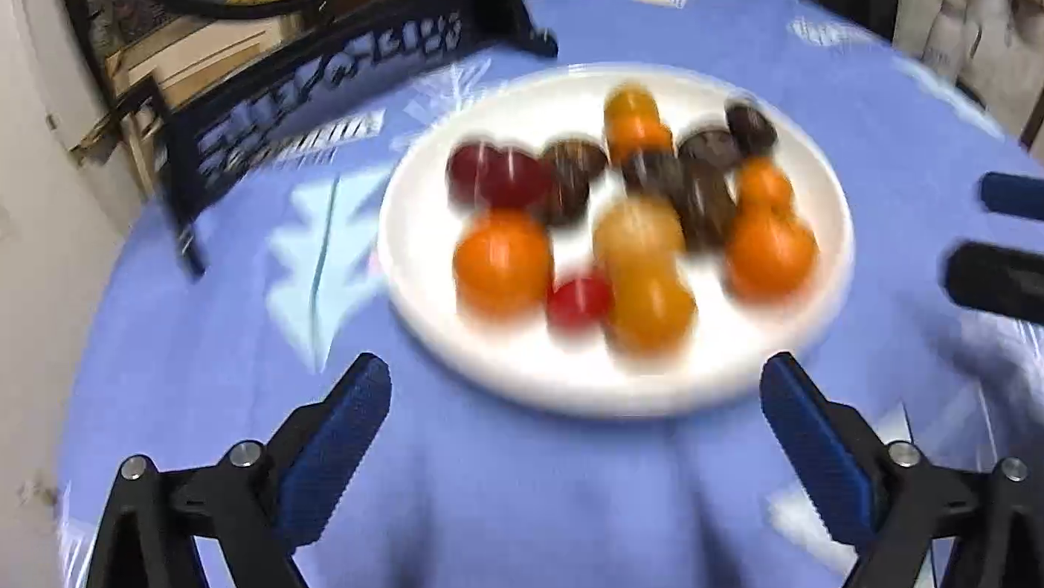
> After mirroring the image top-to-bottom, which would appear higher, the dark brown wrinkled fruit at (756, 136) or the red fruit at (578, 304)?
the red fruit
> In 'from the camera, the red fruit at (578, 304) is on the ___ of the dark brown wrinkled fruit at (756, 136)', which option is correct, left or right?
left
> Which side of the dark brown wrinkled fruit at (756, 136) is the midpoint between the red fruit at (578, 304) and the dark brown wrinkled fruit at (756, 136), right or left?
left
